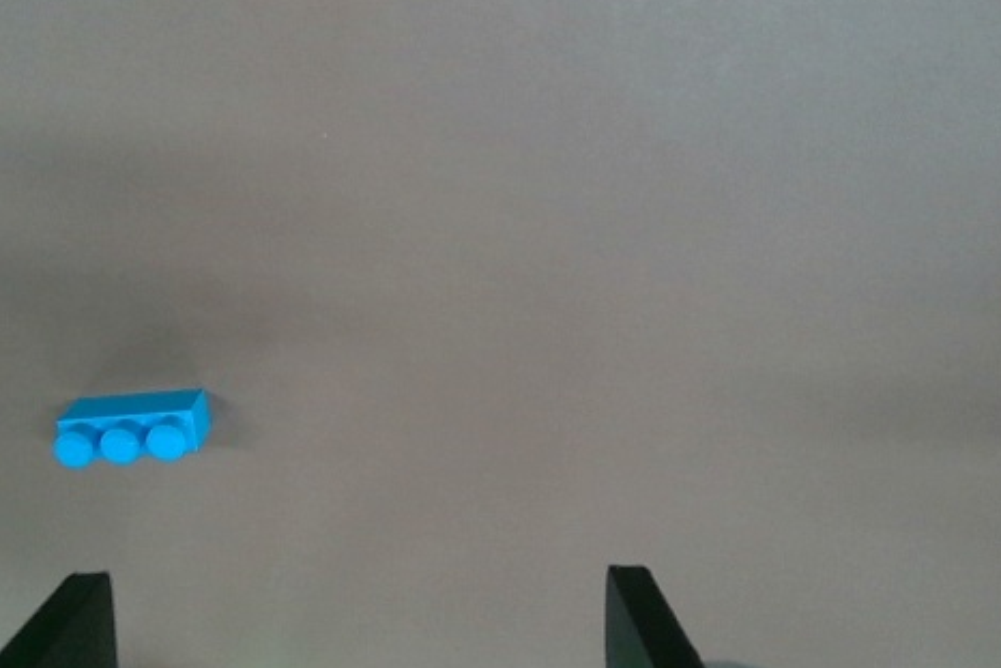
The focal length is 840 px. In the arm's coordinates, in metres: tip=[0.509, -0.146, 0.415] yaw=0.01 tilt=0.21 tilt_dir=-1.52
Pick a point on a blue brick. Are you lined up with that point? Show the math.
Blue brick: at (164, 426)
Going straight down, the gripper lands at: (394, 180)
Error right in the picture ≈ -0.163 m
Error up in the picture ≈ -0.156 m
Picture right, in the arm's axes = (cos(yaw), sin(yaw)) = (cos(0.01), sin(0.01)) = (1.000, 0.010)
Picture up, in the arm's axes = (-sin(yaw), cos(yaw)) = (-0.010, 1.000)
Move = error right × picture right + error up × picture up = -0.163 × (1.000, 0.010) + (-0.156) × (-0.010, 1.000) = (-0.161, -0.158) m
Goal = tip + move = (0.509, -0.146) + (-0.161, -0.158) = (0.348, -0.304) m
Length of the move = √((-0.161)² + (-0.158)²) = 0.226 m
Lined up (within 0.02 m)? 0.226 ≥ 0.02, so no
